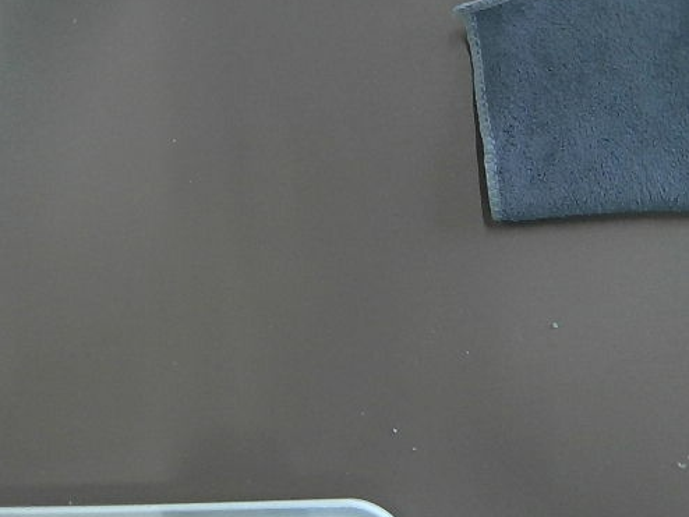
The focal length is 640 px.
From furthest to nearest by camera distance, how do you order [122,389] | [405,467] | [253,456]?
[122,389] → [253,456] → [405,467]

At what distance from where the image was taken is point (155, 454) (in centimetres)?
36.3

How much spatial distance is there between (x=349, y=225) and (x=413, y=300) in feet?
0.17

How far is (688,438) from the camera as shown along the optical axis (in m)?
0.29

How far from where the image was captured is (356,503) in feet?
1.06

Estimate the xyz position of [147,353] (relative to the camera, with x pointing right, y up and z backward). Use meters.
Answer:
(-0.111, -0.053, -0.369)

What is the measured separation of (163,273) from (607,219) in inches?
9.42

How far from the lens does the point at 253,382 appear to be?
351 millimetres

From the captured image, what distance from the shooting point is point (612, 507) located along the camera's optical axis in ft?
0.99

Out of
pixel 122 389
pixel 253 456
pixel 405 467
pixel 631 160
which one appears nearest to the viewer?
pixel 631 160

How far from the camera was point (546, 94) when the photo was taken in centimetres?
31.2

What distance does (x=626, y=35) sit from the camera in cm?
30.4

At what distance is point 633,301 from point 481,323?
2.87 inches

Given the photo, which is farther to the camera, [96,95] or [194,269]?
[96,95]

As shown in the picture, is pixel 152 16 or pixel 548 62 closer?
pixel 548 62

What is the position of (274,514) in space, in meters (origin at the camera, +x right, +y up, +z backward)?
(-0.037, -0.134, -0.341)

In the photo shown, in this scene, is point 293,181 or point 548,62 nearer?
point 548,62

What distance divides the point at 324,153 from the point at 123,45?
0.14 metres

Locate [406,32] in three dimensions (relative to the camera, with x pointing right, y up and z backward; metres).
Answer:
(0.033, 0.121, -0.342)

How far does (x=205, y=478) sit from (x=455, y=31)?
0.27 m

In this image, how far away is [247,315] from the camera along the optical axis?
355 mm

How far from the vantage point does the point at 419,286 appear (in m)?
0.33

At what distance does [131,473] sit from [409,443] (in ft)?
0.52
